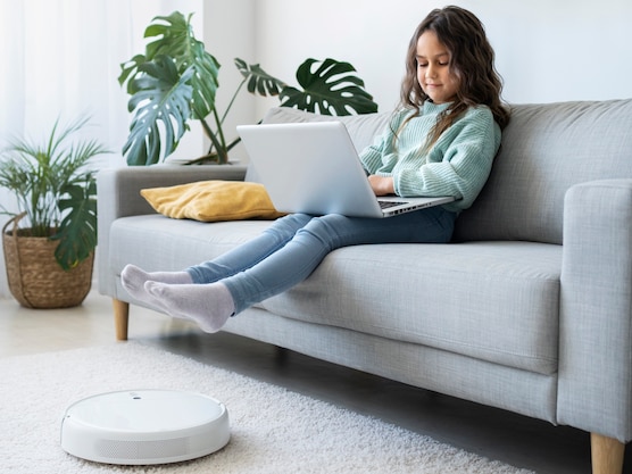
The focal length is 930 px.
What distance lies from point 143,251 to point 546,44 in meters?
1.49

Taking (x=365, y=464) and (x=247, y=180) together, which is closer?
(x=365, y=464)

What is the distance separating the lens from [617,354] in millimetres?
1625

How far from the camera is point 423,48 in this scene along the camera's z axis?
2515mm

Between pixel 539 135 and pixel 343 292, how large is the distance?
2.26ft

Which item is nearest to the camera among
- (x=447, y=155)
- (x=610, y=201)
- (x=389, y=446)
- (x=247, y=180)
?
(x=610, y=201)

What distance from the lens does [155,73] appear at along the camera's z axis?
3.45 metres

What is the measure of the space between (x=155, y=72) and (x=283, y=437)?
6.08ft

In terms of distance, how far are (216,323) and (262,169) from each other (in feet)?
1.83

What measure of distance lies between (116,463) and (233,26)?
9.90 feet

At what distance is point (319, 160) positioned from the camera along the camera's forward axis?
2.18 m

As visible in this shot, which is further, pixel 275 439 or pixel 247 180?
pixel 247 180

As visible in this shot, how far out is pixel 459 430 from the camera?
2123 mm

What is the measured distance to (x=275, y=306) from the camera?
92.1 inches

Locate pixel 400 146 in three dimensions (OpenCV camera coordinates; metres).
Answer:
(0.24, -0.25, 2.62)

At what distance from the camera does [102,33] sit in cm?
427

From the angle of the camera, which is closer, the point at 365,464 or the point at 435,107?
the point at 365,464

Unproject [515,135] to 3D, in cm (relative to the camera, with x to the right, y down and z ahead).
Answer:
(52, -26, 244)

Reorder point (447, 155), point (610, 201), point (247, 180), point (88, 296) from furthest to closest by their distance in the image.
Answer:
point (88, 296), point (247, 180), point (447, 155), point (610, 201)

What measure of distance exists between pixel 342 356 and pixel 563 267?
666mm

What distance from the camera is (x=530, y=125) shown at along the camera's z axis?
7.98ft

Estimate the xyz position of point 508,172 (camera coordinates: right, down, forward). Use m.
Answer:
(0.49, -0.17, 2.39)

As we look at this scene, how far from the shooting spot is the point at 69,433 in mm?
1860
